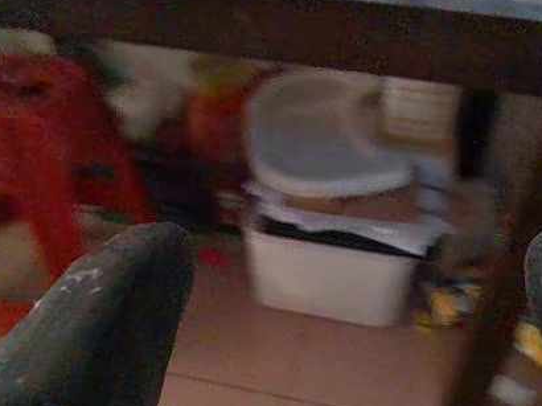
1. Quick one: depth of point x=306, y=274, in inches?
Somewhere near 38in.
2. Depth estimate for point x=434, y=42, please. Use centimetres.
Around 49cm.
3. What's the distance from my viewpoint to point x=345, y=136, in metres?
I'd say 1.03m.
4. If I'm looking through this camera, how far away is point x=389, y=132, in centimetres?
It's 104cm away.
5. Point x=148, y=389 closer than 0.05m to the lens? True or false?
false
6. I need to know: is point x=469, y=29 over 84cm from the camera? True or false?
false
